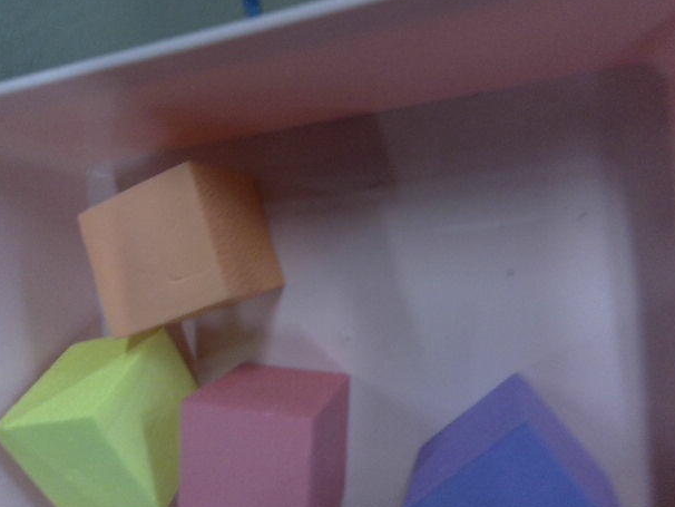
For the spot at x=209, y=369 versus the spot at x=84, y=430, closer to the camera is the spot at x=84, y=430.
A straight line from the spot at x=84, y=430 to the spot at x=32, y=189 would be 0.117 m long.
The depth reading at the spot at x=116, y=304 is 0.220 m.
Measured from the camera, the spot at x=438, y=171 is 0.229 m away.
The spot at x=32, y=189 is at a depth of 0.245 m.
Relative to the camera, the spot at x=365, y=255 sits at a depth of 0.240 m.
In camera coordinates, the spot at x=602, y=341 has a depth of 0.218 m.
